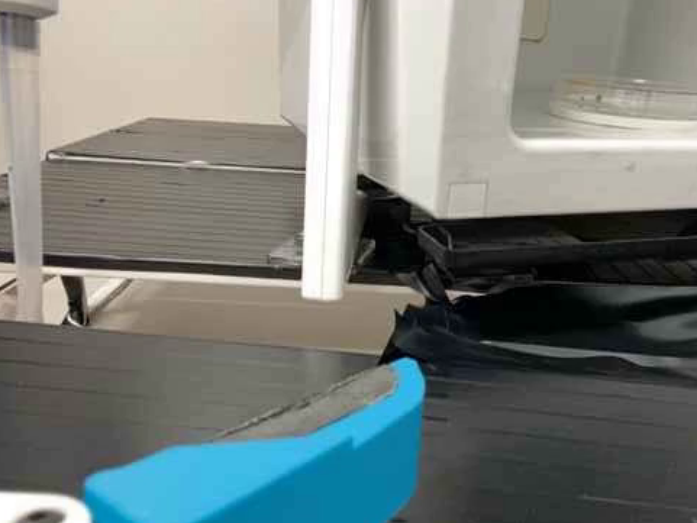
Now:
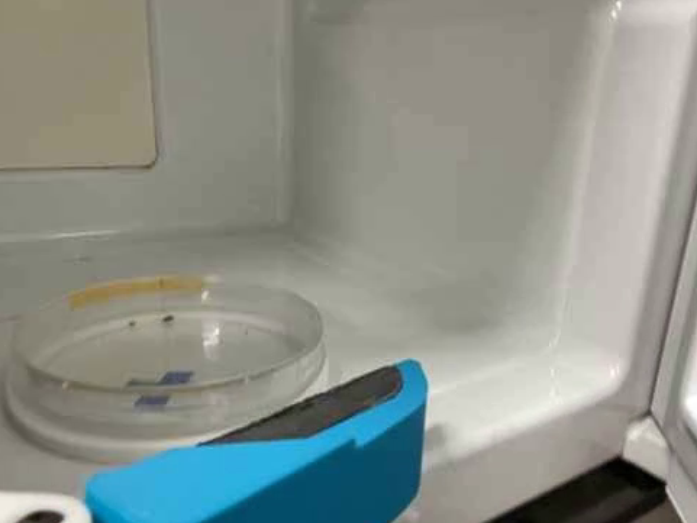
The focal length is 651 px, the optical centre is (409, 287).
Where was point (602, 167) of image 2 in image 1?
out of view
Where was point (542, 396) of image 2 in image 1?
out of view
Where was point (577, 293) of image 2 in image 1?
out of view
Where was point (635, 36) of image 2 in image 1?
out of view
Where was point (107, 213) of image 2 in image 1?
hidden
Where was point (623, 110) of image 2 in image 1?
out of view
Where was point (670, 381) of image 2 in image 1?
out of view
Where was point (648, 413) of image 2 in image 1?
out of view
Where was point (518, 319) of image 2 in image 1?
out of view
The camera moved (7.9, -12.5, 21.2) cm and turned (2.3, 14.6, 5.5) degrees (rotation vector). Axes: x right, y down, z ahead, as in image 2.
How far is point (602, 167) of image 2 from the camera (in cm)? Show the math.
In image 1: out of view, so can't triangulate
Depth: about 23.3 cm
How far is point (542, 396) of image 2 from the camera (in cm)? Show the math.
In image 1: out of view, so can't triangulate
Depth: about 22.4 cm
